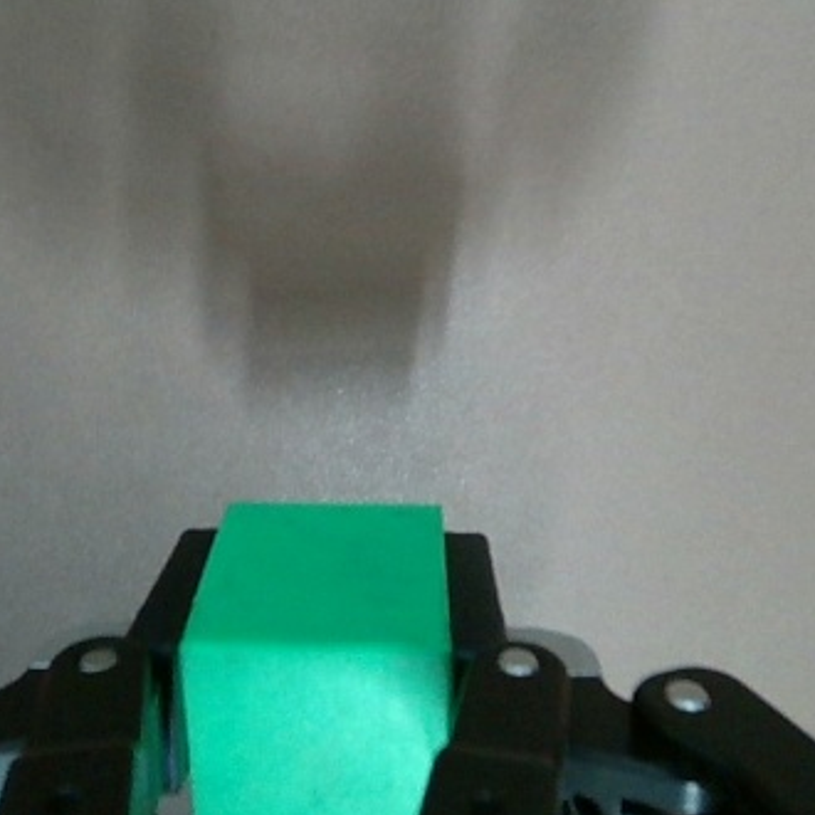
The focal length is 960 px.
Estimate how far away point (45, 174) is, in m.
0.189
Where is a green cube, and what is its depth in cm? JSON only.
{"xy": [317, 645], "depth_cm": 11.5}
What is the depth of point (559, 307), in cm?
20.1
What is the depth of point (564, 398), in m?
0.208
